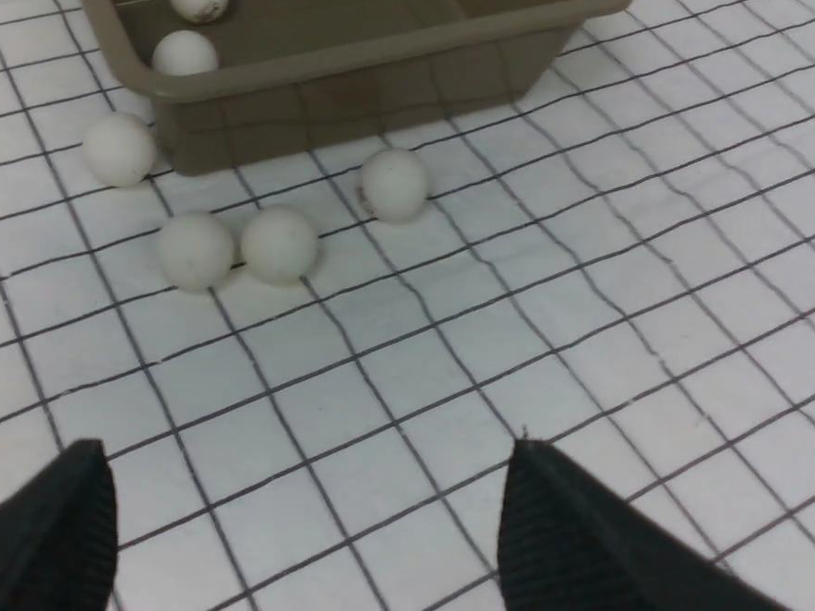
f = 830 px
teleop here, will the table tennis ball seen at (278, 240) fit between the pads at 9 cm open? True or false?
true
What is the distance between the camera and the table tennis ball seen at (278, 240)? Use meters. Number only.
0.42
